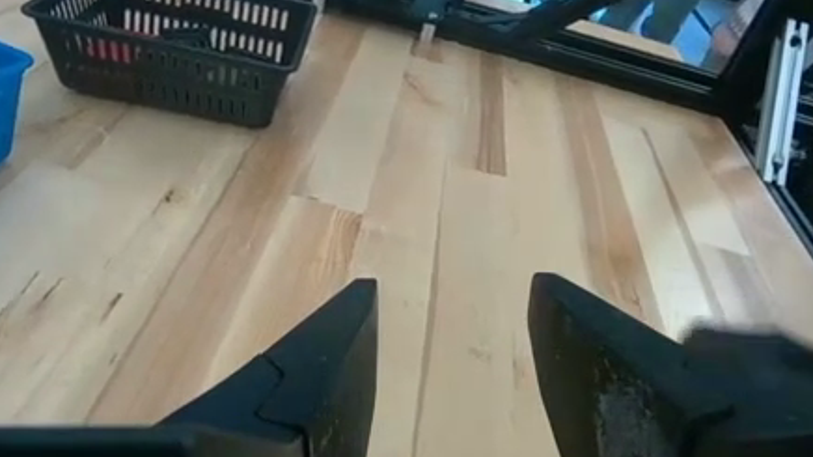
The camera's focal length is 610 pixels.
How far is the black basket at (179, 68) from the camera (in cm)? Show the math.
Real size ~ 15.2 cm
Edge pixels: (25, 9), (294, 68)
Size in pixels = sqrt((294 - 25)**2 + (68 - 9)**2) = 275 px
Distance = focal length * real size / size in pixels = 610 * 15.2 / 275 = 33.7 cm
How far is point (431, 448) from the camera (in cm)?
24.2
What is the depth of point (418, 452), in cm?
23.9
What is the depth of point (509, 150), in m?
0.448
